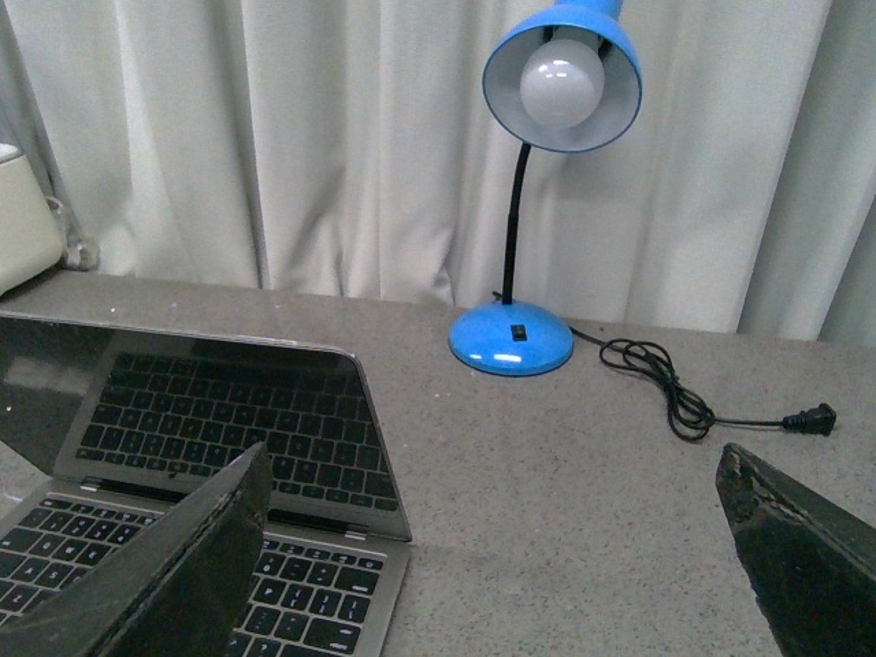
Looking at the frame, which way is the laptop seen at (144, 459) from the blue desk lamp seen at (561, 75), up or down?
A. down
B. up
A
which way does the blue desk lamp seen at (561, 75) need to move to get to the laptop seen at (144, 459)? left or right?
A. right
B. left
B
